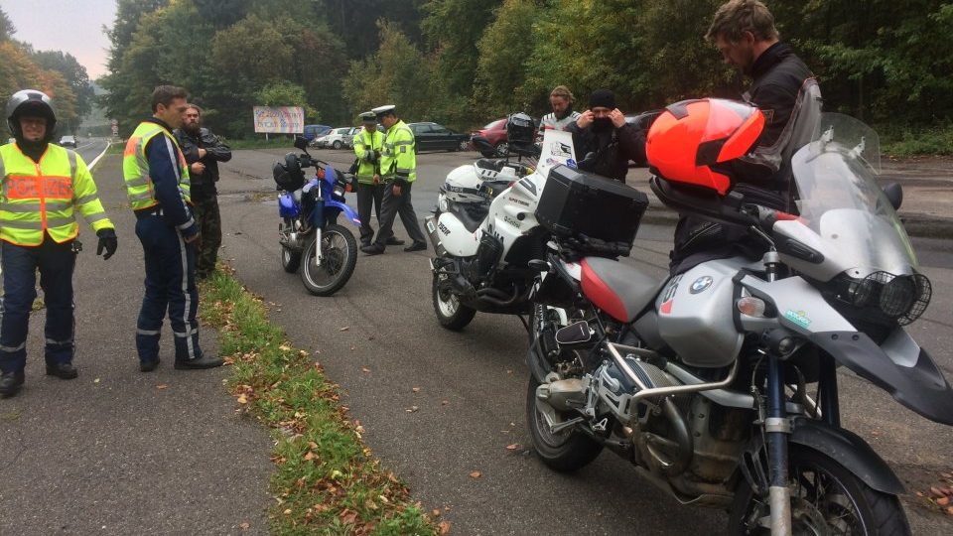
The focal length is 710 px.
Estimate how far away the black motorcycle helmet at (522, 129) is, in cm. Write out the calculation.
Endpoints: (520, 112), (520, 150)
Real span ≈ 28.2 cm
Apparent span = 150 - 112 = 38 px
Depth = focal length · real span / apparent span = 710 · 28.2 / 38 = 526.9 cm
